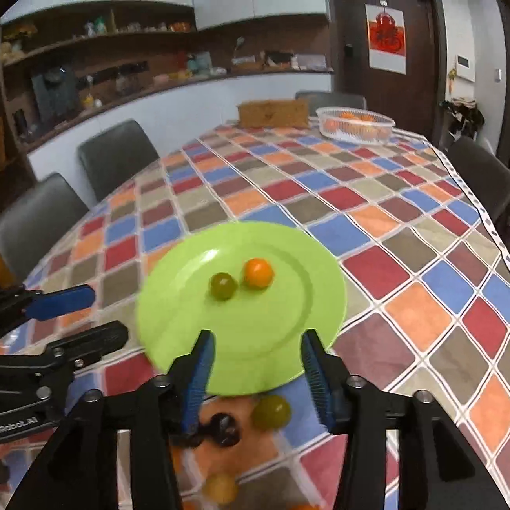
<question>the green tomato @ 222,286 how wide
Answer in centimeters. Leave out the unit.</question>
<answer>2.8</answer>
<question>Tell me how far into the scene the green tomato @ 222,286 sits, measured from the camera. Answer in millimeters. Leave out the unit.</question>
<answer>242</answer>
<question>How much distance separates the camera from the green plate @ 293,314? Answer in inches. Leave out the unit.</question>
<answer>9.1</answer>
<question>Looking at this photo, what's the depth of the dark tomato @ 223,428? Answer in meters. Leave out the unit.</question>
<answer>0.149</answer>
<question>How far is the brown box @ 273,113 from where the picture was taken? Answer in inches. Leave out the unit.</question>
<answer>28.7</answer>
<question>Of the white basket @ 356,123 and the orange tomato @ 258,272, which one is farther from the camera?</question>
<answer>white basket</answer>
